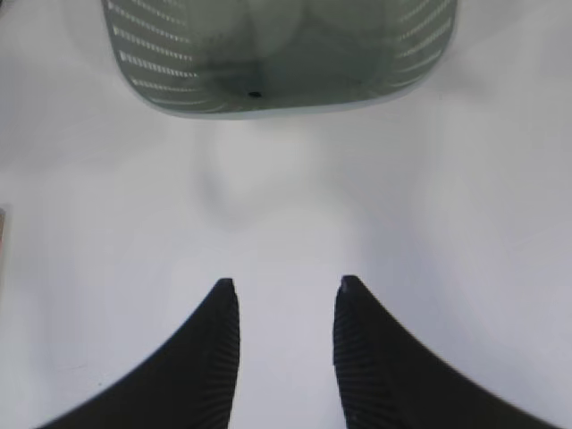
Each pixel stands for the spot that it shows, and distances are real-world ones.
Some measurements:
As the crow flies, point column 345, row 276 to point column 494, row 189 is 11 cm.
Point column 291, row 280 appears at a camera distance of 29 cm.
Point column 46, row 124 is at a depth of 30 cm.
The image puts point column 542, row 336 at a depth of 27 cm.
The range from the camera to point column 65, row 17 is 29 cm.
